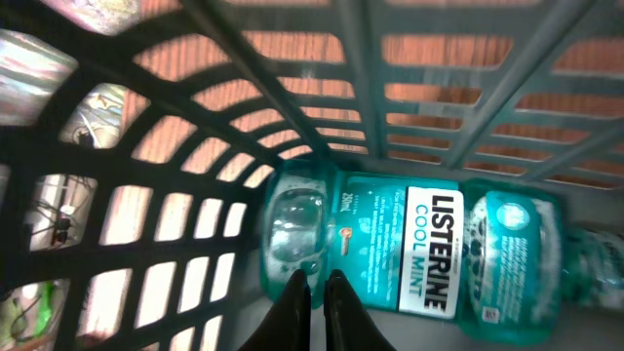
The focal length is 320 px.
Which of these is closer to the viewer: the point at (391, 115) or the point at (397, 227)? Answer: the point at (391, 115)
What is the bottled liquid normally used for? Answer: Rinsing the mouth
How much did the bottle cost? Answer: Can't tell from the photo
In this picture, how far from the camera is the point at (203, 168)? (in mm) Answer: 139 mm
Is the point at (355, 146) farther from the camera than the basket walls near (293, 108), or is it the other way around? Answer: the point at (355, 146)
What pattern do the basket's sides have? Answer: Slotted grid of openings
